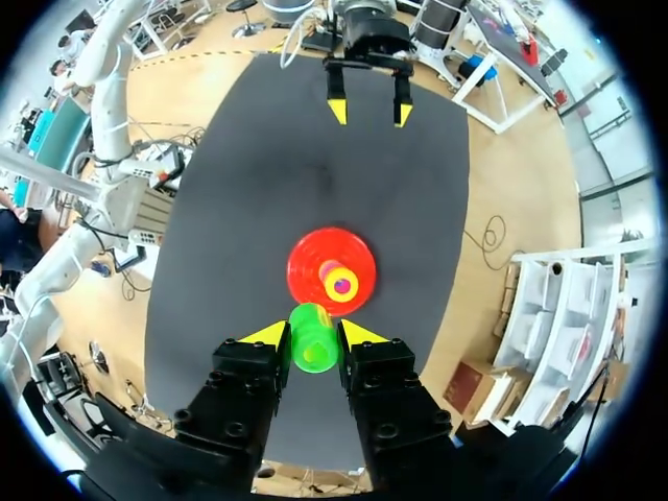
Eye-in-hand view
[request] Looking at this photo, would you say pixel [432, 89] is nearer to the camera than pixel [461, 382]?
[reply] no
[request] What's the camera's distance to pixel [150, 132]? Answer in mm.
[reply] 1198 mm
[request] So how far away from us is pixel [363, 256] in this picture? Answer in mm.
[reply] 410 mm
